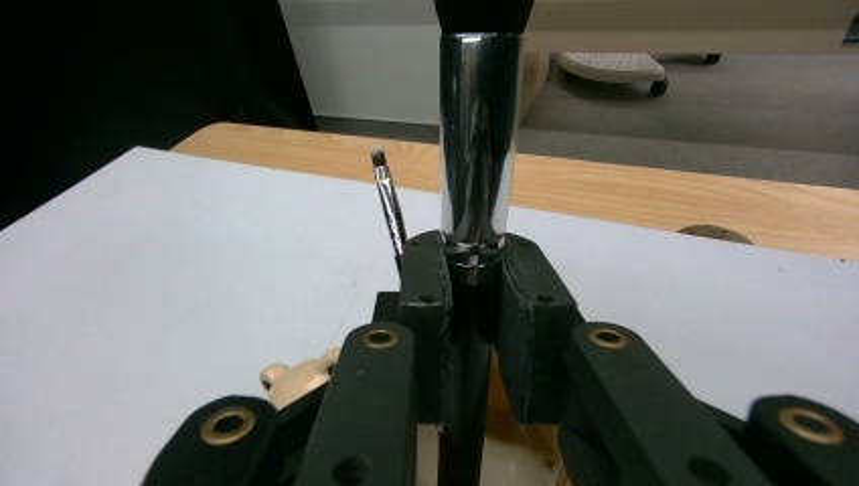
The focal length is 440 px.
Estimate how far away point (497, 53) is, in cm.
7.2
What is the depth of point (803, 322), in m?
0.208
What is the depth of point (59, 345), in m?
0.273
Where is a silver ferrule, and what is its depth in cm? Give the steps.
Location: (481, 55)
Edge pixels: (481, 33), (481, 268)
Size in pixels = 268 - 33 = 235 px
Real size ≈ 4.2 cm
Distance = focal length × real size / size in pixels = 440 × 4.2 / 235 = 7.9 cm
